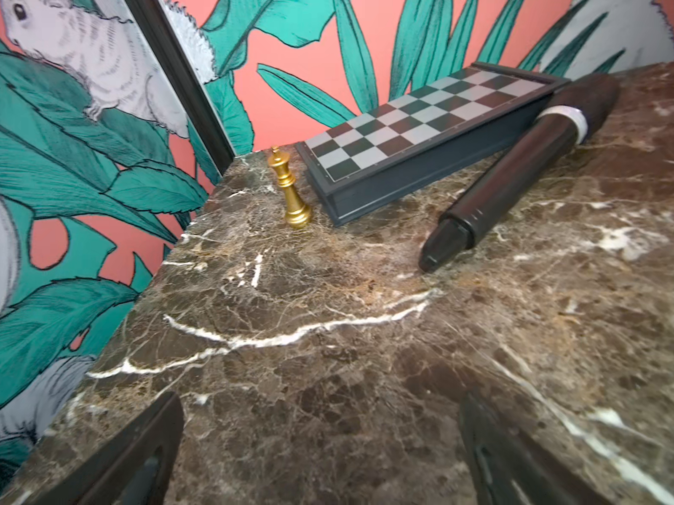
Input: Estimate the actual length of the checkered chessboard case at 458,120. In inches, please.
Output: 10.0
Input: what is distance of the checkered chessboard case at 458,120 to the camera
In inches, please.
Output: 10.8
